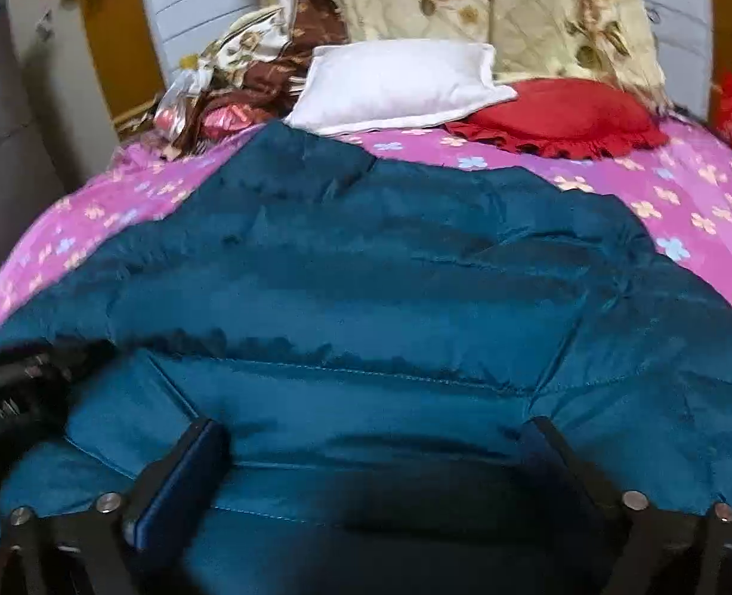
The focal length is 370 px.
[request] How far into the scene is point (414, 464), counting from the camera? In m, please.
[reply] Roughly 0.106 meters
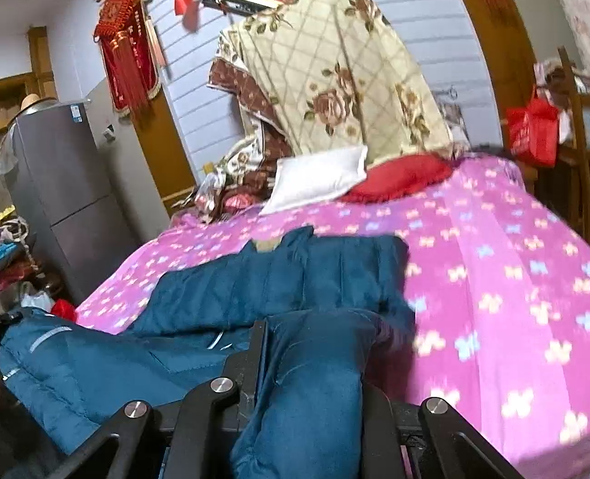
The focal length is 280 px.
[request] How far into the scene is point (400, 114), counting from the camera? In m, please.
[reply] Roughly 1.170 meters
